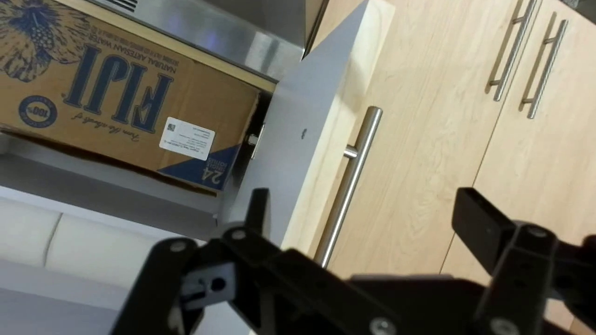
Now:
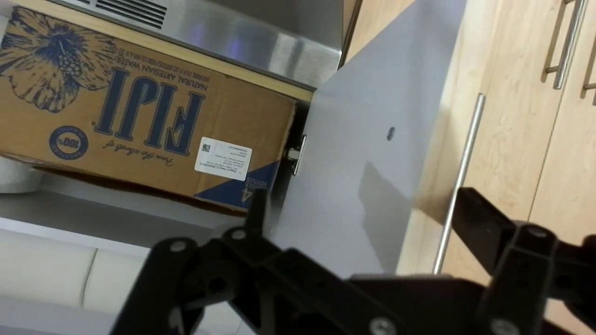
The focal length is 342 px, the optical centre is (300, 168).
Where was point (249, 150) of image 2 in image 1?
[212, 132]
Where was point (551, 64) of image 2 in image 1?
[495, 77]
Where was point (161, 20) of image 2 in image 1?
[134, 4]
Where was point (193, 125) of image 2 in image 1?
[160, 105]
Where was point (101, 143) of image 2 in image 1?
[70, 114]
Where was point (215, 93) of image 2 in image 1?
[183, 77]
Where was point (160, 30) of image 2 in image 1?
[134, 14]
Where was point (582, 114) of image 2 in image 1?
[518, 125]
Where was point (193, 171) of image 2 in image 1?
[158, 148]
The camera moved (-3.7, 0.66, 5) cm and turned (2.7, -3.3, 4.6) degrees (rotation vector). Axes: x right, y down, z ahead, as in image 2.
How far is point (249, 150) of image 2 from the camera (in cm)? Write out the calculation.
Match in image 1: (212, 132)
Lens distortion: small
With the camera's turn undone = (212, 132) rotated by (-2.7, 3.3, -4.6) degrees = (231, 155)
Parallax in x = 231 − 249 = -18 px
Pixels from centre = 231 − 300 = -69 px
Depth = (focal length × move right − pixels from centre × move ahead) ÷ parallax = (342 × (-3.7) − (-69) × 5) ÷ (-18) = (-1265.4 − (-345)) ÷ (-18) = -920.4 ÷ (-18) = 51.1 cm
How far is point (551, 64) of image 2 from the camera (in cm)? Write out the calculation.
Match in image 1: (495, 77)
Lens distortion: small
With the camera's turn undone = (495, 77) rotated by (-2.7, 3.3, -4.6) degrees = (512, 75)
Parallax in x = 512 − 551 = -39 px
Pixels from centre = 512 − 300 = 212 px
Depth = (focal length × move right − pixels from centre × move ahead) ÷ parallax = (342 × (-3.7) − 212 × 5) ÷ (-39) = (-1265.4 − 1060) ÷ (-39) = -2325.4 ÷ (-39) = 59.6 cm
